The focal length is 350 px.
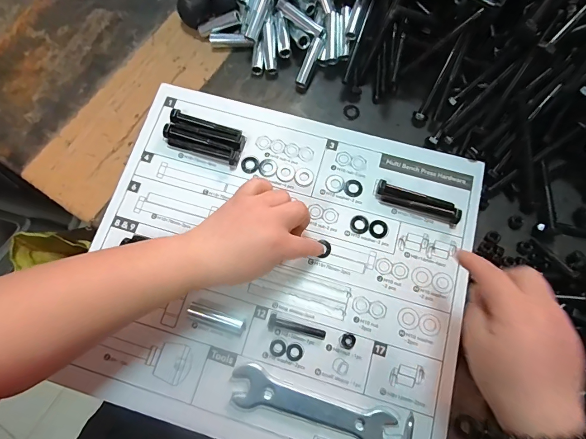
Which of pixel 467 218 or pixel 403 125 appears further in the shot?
pixel 403 125

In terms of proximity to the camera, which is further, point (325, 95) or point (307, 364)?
point (325, 95)

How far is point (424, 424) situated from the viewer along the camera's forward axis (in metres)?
0.311

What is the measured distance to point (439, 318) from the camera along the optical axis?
13.27 inches

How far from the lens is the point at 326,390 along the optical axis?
31.9cm

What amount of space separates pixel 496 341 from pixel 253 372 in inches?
8.02

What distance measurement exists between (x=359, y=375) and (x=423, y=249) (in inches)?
5.51

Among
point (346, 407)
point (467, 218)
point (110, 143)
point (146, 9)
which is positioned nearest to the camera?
point (346, 407)

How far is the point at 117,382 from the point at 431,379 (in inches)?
11.61

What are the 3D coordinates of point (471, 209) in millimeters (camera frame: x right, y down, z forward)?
(188, -10, 369)

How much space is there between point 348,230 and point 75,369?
295 mm

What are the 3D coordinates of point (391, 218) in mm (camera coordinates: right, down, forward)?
(104, -1, 369)

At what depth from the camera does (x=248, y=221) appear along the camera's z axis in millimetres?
295

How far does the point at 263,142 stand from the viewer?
1.287 feet

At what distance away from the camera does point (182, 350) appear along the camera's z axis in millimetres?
333

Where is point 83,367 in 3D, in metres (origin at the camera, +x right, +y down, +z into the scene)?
(-0.197, 0.140, 0.325)

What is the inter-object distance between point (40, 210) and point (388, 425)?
3.777 feet

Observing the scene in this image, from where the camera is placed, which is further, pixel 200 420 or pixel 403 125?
pixel 403 125

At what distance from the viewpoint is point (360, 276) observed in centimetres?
35.2

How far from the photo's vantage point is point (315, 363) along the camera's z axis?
0.329m

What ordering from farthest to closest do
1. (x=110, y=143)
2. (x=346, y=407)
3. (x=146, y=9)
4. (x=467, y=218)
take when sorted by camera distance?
1. (x=146, y=9)
2. (x=110, y=143)
3. (x=467, y=218)
4. (x=346, y=407)

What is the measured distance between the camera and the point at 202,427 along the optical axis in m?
0.314

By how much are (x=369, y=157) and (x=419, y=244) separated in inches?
4.26
